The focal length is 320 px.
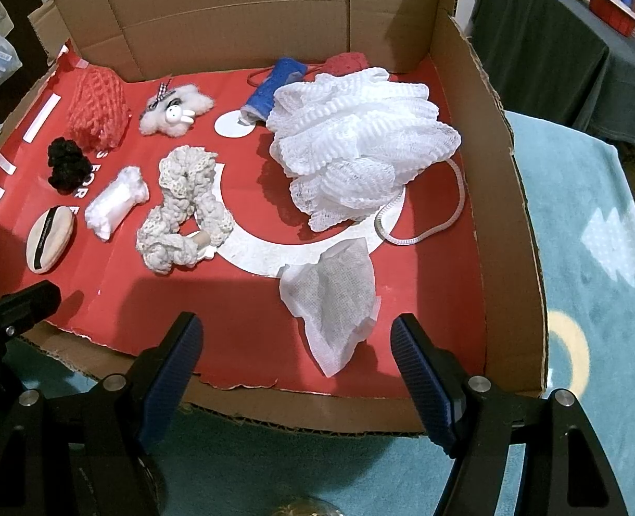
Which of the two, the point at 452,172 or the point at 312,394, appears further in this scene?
the point at 452,172

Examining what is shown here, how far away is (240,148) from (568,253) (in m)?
0.243

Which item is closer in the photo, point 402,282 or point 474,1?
point 402,282

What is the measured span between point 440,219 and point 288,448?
5.69 inches

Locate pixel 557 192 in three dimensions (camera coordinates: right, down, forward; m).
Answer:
(0.187, -0.046, 0.195)

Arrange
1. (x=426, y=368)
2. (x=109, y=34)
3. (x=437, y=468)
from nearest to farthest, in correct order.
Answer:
(x=426, y=368) < (x=437, y=468) < (x=109, y=34)

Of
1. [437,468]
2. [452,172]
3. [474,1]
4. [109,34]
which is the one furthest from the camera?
[474,1]

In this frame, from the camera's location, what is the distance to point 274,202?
18.9 cm

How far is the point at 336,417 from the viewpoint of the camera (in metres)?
0.112

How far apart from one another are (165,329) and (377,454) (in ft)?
0.414

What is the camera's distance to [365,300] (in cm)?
14.4

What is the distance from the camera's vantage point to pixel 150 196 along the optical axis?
0.633ft

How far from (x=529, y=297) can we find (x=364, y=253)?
83 millimetres

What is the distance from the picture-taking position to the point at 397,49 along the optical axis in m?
0.218

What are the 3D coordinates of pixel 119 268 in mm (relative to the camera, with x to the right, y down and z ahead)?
(-121, 8, 171)

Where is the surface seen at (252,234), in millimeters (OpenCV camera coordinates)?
(-37, -13, 180)

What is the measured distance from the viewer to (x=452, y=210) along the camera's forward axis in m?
0.166

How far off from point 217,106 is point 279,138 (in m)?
0.126

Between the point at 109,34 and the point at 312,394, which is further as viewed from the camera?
the point at 109,34

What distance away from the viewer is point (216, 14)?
19.9 cm

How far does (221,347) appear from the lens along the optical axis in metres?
0.152

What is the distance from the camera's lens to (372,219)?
184 millimetres

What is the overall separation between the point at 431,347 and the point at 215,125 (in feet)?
0.693
